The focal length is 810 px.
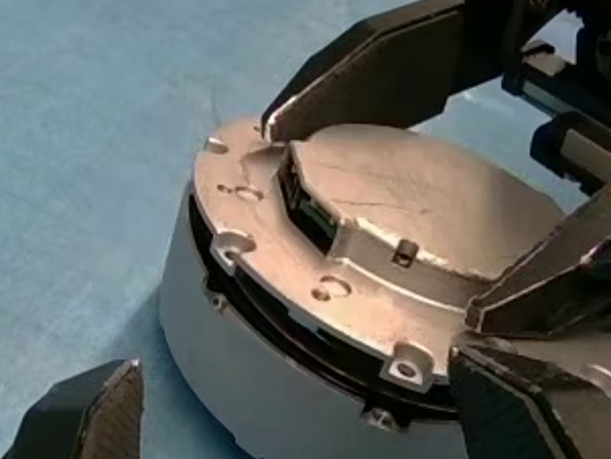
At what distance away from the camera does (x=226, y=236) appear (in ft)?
0.45

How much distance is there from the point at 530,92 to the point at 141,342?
0.347 feet

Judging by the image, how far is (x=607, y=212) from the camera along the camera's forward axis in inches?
5.08

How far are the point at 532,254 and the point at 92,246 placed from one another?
0.336ft

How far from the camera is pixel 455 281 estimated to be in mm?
137

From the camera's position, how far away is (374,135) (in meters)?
0.17

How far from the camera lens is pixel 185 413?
15.9 centimetres

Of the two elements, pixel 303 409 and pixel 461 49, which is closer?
pixel 303 409

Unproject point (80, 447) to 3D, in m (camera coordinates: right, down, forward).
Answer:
(-0.022, 0.021, 0.076)

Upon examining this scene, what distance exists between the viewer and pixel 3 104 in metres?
0.21

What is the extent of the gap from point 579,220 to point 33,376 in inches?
4.06

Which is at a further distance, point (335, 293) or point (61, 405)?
point (335, 293)

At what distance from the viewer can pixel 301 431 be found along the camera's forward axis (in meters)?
0.14

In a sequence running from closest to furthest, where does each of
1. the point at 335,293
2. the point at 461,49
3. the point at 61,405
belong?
the point at 61,405 < the point at 335,293 < the point at 461,49

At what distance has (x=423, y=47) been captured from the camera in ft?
0.56

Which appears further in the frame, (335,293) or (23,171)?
(23,171)

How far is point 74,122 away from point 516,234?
12.7 centimetres

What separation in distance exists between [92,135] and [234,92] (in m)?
0.06

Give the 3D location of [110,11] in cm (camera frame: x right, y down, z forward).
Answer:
(-6.8, -7.6, 27.7)

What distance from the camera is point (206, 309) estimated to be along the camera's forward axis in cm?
14.2

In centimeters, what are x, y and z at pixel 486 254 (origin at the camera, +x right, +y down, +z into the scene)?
(3.1, 0.5, 14.4)

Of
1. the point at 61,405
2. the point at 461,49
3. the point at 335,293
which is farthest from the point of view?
the point at 461,49
